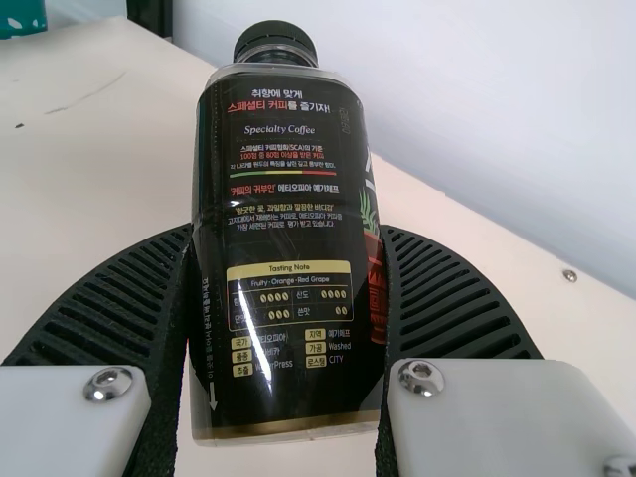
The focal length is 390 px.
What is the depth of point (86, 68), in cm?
40.3
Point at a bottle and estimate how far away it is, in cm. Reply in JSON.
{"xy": [288, 327], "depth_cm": 9.1}
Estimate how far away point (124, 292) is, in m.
0.091
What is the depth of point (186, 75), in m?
0.441
